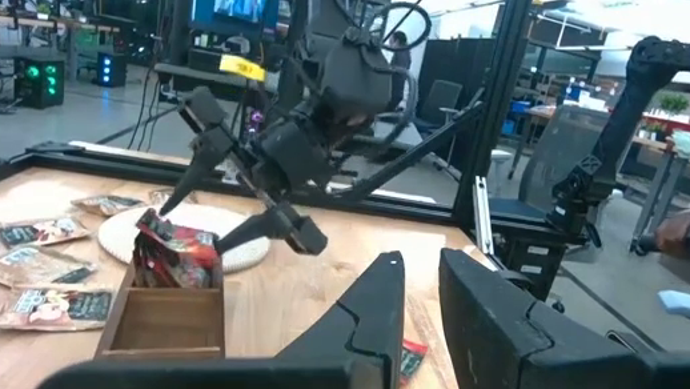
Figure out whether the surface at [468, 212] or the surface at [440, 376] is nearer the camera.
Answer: The surface at [440, 376]
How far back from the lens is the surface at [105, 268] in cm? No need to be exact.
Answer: 46cm
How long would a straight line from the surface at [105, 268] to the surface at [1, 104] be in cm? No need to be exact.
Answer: 475cm
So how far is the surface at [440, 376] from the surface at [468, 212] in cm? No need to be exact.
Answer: 45cm
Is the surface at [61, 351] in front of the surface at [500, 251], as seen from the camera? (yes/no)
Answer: Yes
